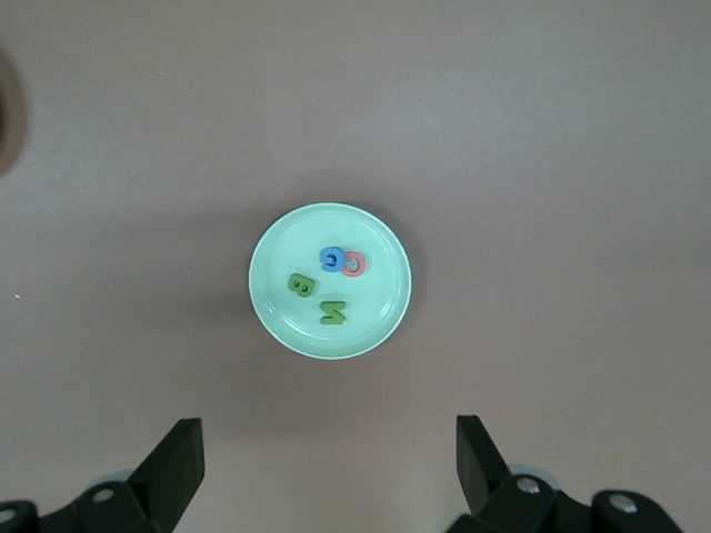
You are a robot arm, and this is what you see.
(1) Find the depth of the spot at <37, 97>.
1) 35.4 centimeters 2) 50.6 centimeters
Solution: 2) 50.6 centimeters
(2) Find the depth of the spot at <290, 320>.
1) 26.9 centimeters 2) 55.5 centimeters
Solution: 2) 55.5 centimeters
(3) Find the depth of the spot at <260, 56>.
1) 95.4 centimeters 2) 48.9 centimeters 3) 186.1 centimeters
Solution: 2) 48.9 centimeters
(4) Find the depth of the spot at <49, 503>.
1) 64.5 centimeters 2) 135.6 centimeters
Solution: 1) 64.5 centimeters
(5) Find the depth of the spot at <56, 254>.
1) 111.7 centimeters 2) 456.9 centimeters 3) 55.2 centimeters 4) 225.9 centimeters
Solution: 3) 55.2 centimeters
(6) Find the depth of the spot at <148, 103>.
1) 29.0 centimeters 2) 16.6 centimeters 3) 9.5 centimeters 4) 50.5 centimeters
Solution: 4) 50.5 centimeters
